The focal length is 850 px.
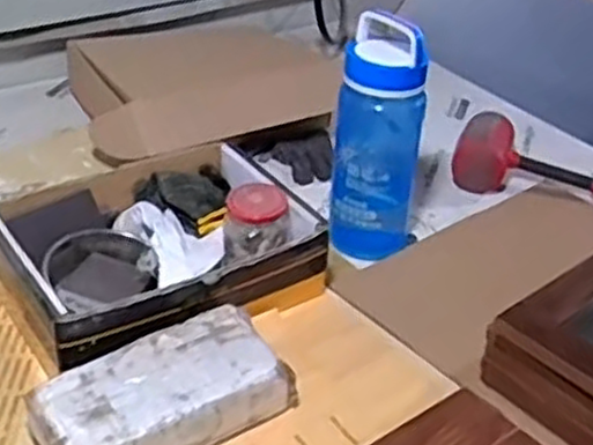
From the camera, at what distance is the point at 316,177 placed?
1.22 meters

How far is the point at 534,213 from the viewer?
47.08 inches

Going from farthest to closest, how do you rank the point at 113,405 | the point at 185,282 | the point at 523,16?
the point at 523,16, the point at 185,282, the point at 113,405

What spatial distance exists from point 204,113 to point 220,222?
0.28 meters

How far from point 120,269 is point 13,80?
0.61 m

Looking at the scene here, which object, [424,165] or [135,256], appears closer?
[135,256]

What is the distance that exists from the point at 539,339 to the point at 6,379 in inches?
20.01

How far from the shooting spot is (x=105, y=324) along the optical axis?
2.632 feet

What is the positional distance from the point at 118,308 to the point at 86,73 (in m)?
0.58

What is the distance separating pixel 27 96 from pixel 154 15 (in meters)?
0.28

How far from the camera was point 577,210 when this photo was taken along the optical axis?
120.0cm

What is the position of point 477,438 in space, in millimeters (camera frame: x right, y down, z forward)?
(107, 127, 500)

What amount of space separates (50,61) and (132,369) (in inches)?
30.57

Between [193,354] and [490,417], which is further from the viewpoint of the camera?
[193,354]

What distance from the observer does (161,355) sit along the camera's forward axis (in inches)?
30.62

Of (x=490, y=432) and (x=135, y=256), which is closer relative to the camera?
(x=490, y=432)

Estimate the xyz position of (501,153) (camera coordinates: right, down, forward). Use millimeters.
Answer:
(298, -101, 1221)

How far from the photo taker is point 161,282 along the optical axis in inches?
33.05

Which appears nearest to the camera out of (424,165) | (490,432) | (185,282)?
(490,432)

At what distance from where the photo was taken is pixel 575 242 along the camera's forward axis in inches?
45.94

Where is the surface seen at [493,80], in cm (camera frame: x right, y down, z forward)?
(43.1, -31.2, 183.4)

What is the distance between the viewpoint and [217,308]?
832 mm

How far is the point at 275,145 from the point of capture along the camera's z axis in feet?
4.06
